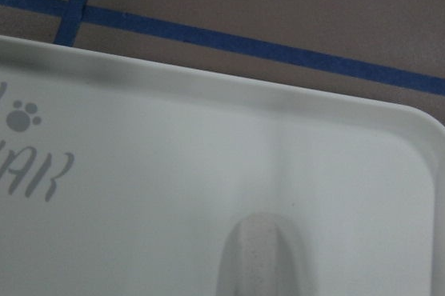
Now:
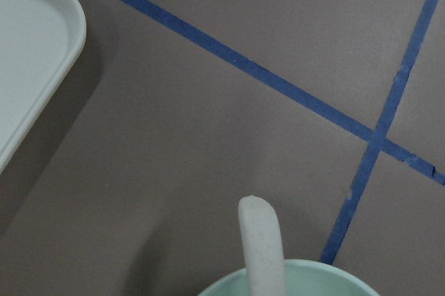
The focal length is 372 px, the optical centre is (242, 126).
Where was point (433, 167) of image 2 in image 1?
out of view
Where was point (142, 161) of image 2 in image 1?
out of view
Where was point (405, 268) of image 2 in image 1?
out of view
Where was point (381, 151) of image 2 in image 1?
out of view
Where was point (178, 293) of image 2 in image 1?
out of view
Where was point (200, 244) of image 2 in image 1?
out of view
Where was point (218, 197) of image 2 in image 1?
out of view
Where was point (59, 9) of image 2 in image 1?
[401, 135]
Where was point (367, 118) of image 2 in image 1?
out of view
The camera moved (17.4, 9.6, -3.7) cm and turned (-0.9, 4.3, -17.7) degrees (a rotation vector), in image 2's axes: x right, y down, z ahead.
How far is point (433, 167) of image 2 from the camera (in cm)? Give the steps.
Match in image 1: out of view, so can't triangulate
Estimated depth: about 26.6 cm
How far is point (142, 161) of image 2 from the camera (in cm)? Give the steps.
Match in image 1: out of view, so can't triangulate
Estimated depth: about 22.6 cm
